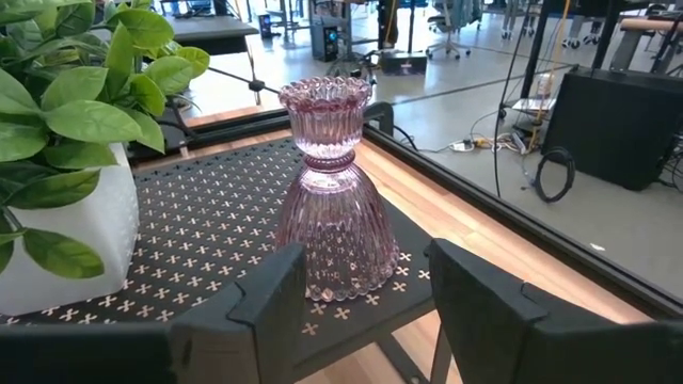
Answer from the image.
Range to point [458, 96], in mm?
About 3421 mm.
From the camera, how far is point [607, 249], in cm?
About 160.1 cm.
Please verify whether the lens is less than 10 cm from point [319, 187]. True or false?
False.
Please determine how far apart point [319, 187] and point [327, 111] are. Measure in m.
About 0.037 m.
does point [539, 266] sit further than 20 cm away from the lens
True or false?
True.
